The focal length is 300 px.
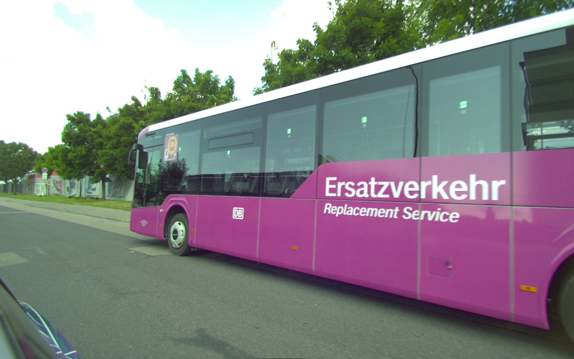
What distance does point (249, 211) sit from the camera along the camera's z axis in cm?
526

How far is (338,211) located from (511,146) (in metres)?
2.03

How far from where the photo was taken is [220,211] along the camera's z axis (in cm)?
577

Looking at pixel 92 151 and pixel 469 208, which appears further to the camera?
pixel 92 151

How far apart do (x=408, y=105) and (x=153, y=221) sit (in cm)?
628

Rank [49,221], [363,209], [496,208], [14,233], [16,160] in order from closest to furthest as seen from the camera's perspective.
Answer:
[496,208]
[363,209]
[14,233]
[49,221]
[16,160]

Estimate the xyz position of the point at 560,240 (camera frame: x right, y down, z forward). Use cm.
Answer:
(245, 53, 263)

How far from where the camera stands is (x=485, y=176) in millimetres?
3052

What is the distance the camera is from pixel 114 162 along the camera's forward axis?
23.5 meters

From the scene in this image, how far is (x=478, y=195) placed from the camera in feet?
10.1

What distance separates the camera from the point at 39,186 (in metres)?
57.3

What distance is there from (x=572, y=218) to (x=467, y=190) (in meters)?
0.82

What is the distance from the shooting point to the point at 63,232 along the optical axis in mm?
10020

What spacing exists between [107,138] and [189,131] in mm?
20404

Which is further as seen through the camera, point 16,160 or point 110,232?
point 16,160

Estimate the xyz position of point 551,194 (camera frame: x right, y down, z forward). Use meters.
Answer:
(2.45, 0.14, 2.72)

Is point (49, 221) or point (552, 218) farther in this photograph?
point (49, 221)

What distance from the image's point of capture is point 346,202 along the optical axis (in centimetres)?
405

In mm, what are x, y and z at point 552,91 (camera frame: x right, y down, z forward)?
(3867, -1204, 4265)

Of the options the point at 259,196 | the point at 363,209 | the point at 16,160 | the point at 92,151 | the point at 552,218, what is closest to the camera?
the point at 552,218

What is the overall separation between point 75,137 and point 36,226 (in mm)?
18876

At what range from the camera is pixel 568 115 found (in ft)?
14.3

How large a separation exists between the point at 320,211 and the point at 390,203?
1032mm
